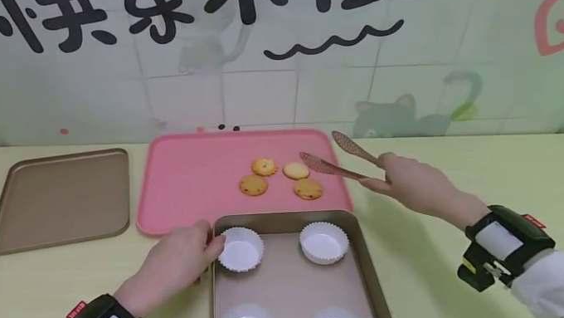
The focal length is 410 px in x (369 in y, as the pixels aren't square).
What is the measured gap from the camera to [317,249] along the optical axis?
0.535 meters

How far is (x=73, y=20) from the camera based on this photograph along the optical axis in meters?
0.521

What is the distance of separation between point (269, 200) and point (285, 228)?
6.0 centimetres

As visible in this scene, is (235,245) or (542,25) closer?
(235,245)

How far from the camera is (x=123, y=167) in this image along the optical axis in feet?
2.149

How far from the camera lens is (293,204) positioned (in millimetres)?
608

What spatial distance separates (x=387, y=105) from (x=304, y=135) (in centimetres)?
15.0

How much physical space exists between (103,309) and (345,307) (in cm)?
26.6

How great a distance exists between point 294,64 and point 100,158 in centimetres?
36.1

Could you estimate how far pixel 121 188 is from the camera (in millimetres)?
616

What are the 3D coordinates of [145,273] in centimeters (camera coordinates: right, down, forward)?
(-13.9, 12.8, 41.7)

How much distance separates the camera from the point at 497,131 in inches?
30.41

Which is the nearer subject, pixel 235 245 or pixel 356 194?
pixel 235 245

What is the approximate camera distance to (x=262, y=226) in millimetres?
566

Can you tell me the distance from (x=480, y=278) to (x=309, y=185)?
262mm

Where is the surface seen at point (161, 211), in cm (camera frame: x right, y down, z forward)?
(-17.4, 8.3, 58.5)

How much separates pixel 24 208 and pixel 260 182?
34.8 cm

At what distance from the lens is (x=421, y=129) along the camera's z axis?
75.5 cm

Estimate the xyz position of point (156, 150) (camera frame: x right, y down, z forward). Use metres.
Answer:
(-0.215, -0.015, 0.683)

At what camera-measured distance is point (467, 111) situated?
2.386ft
